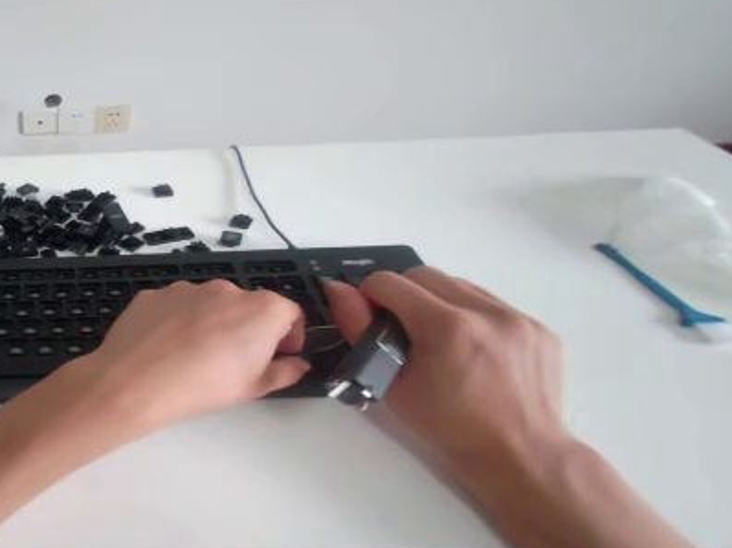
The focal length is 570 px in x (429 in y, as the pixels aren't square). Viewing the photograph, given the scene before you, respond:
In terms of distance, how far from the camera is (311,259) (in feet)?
1.51

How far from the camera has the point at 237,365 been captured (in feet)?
0.92

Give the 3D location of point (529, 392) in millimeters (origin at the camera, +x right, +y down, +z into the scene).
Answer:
(68, 75, 360)

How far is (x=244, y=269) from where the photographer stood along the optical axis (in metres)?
0.43

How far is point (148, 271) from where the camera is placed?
0.40 metres

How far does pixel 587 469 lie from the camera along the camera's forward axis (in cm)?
35.5

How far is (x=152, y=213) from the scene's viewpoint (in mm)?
473

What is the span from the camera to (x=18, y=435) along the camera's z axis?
0.708 ft

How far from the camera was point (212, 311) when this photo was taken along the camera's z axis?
0.29 metres

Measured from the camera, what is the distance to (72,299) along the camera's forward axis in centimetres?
36.1
